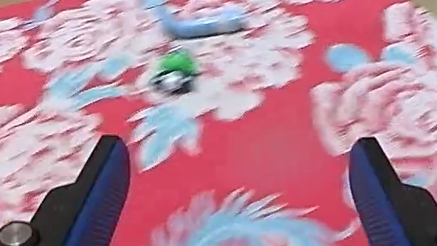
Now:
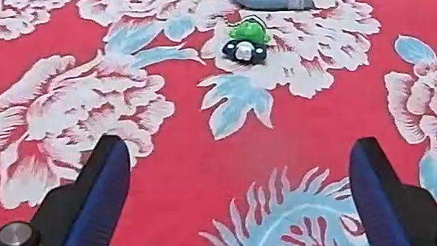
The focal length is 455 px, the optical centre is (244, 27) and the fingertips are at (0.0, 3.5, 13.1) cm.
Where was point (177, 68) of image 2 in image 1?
[111, 105]
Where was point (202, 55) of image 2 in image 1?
[134, 90]
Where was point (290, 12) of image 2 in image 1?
[221, 36]
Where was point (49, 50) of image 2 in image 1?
out of view
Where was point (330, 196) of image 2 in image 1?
[251, 215]
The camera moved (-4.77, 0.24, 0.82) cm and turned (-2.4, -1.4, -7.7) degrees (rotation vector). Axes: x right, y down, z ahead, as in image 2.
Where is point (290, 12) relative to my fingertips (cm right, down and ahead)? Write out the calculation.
Same point in image 1: (221, 36)
Lens distortion: small
Without the rotation = (221, 36) rotated by (2.4, 1.4, 7.7) degrees = (232, 15)
Disparity in x = 232 - 290 = -58 px
Pixels from centre = 232 - 244 = -12 px
Depth = (focal length * move right - pixels from centre * move ahead) / disparity = (455 * (-4.77) - (-12) * 0.82) / (-58) = (-2170.35 - (-9.84)) / (-58) = -2160.51 / (-58) = 37.3 cm
Right of the camera = (x - centre x) * depth / focal length = (290 - 244) * 37.3 / 455 = 3.8 cm
Down from the camera = (y - centre y) * depth / focal length = (12 - 27) * 37.3 / 455 = -1.2 cm
Offset = (right, down, depth) - fingertips = (3.8, -1.2, 37.3) - (0.0, 3.5, 13.1) = (3.8, -4.7, 24.2) cm
Between the fingers? no
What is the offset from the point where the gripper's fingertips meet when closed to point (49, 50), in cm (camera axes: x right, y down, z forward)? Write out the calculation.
Same point in image 1: out of view, so can't triangulate
Depth by eye: about 31.9 cm
Right of the camera: about -14.6 cm
Down from the camera: about 1.7 cm
Offset = (right, down, depth) - fingertips = (-14.6, 1.7, 31.9) - (0.0, 3.5, 13.1) = (-14.6, -1.8, 18.8) cm
Between the fingers? no
